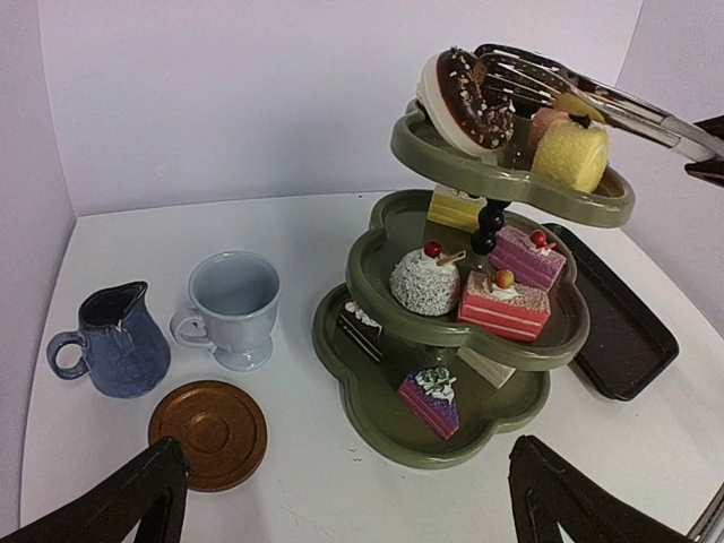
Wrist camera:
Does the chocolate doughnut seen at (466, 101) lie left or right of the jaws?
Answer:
right
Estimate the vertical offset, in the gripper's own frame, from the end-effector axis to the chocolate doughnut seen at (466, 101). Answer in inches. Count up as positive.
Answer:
3.4
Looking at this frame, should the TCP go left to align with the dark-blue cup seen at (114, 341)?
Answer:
Yes
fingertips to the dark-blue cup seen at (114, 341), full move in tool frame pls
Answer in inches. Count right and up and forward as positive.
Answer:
(-8.2, -3.8, 6.7)
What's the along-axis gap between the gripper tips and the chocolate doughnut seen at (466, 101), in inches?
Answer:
6.0
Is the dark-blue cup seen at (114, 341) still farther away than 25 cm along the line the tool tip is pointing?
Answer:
No
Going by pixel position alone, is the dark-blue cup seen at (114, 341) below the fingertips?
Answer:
No
